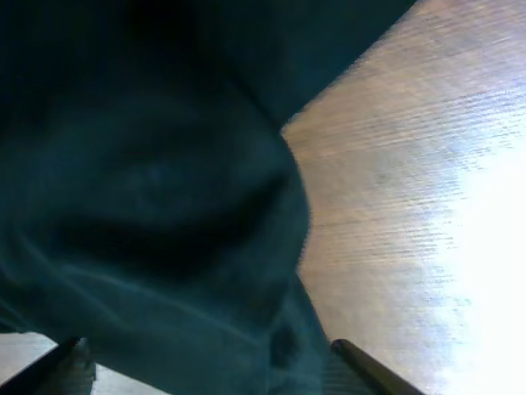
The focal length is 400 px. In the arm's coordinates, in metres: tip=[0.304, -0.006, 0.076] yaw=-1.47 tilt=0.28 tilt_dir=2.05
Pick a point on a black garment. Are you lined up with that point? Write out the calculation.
Black garment: pixel (62, 197)
Going straight down, the gripper lands at: (257, 204)
Gap right in the picture ≈ -0.088 m
Gap up in the picture ≈ -0.006 m
Picture right, in the arm's axes = (cos(yaw), sin(yaw)) = (cos(-1.47), sin(-1.47)) = (0.101, -0.995)
Picture up, in the arm's axes = (-sin(yaw), cos(yaw)) = (0.995, 0.101)
Move = gap right × picture right + gap up × picture up = -0.088 × (0.101, -0.995) + (-0.006) × (0.995, 0.101) = (-0.015, 0.087) m
Target = tip + move = (0.304, -0.006) + (-0.015, 0.087) = (0.289, 0.081) m
Length of the move = √((-0.015)² + 0.087²) = 0.088 m
Lined up (within 0.02 m)? 0.088 ≥ 0.02, so no
